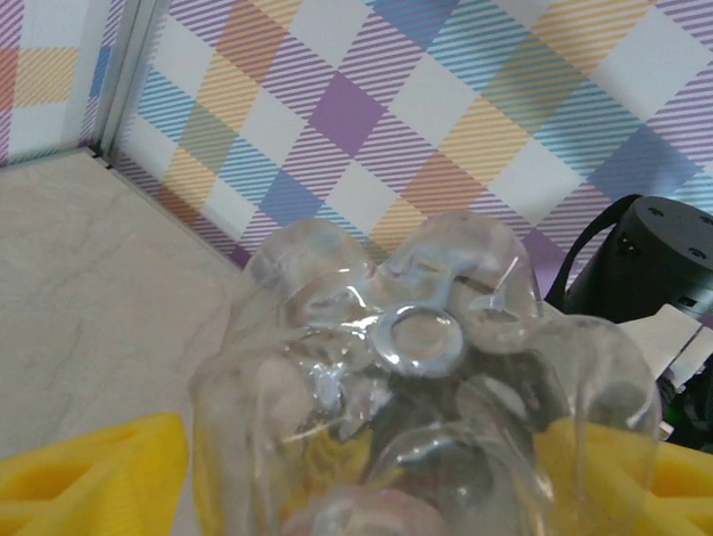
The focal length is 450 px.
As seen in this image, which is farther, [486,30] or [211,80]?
[211,80]

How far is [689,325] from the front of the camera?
17.2 cm

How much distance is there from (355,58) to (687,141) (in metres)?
0.420

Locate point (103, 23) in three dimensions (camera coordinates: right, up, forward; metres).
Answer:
(-0.361, 0.349, 0.624)

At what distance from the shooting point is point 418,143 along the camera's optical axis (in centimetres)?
62.6

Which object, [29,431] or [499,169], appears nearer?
[29,431]

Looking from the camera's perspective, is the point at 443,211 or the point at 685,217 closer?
the point at 685,217

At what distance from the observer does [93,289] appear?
0.566 m

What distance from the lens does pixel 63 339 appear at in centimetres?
50.1

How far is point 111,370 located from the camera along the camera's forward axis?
0.508 m

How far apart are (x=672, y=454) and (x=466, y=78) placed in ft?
1.894

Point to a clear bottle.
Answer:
(424, 380)

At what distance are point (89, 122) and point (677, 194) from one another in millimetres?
876

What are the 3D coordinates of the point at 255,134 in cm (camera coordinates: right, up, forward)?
(-15.8, 21.0, 69.8)

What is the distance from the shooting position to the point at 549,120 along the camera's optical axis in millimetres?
563

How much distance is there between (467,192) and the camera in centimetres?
63.4

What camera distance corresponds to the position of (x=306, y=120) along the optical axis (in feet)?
2.175

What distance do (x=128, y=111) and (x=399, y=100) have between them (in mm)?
465
